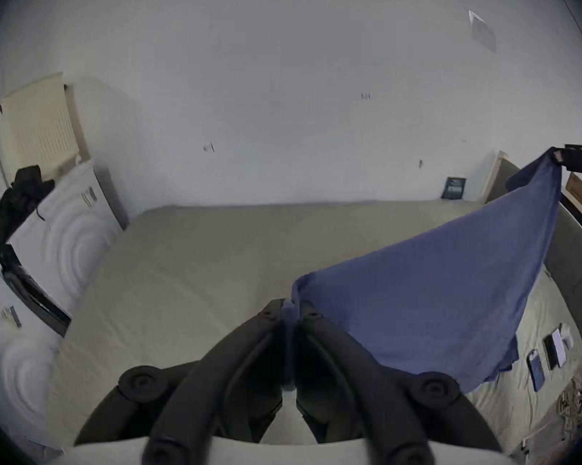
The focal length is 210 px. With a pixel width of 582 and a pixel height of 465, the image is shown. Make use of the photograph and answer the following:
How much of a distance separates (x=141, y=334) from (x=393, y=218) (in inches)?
39.03

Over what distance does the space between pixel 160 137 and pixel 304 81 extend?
25.13 inches

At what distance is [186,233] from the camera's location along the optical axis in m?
0.738

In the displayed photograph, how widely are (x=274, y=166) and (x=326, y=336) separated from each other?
815mm

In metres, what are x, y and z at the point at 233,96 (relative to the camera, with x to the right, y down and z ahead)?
(-0.213, -0.497, 0.625)

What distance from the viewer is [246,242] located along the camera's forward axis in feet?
2.326

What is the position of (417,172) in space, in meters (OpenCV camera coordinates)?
(0.627, -0.290, 0.859)

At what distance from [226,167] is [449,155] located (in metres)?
1.097

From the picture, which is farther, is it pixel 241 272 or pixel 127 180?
pixel 127 180

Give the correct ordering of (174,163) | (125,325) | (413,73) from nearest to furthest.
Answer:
(125,325) → (413,73) → (174,163)

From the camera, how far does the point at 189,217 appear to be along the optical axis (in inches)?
32.24

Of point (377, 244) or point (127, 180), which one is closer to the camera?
point (377, 244)

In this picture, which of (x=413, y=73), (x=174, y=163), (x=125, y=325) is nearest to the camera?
(x=125, y=325)

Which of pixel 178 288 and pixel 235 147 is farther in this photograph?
pixel 235 147

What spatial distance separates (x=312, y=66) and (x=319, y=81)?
6.5 cm

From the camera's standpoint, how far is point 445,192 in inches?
36.70

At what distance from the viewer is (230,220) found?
80.3 centimetres

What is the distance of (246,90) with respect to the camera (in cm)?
61.3

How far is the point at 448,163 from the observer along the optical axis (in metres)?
0.825

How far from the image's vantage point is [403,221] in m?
0.784

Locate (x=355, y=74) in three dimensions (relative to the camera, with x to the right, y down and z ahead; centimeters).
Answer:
(24.1, -58.2, 57.9)

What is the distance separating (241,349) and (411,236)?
803 mm

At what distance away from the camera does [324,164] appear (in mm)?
826
